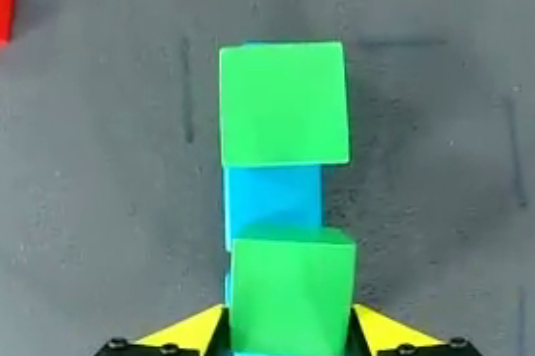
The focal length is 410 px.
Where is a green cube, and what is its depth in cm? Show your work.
Pixel: (280, 89)
Edges: (219, 107), (346, 102)
Apparent size = sqrt((346 - 219)^2 + (107 - 102)^2) = 127 px
Physical size: about 3.0 cm
Depth = focal length * physical size / apparent size = 410 * 3.0 / 127 = 9.7 cm
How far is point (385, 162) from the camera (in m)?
0.153
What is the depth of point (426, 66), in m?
0.154
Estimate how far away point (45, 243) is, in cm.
15.3
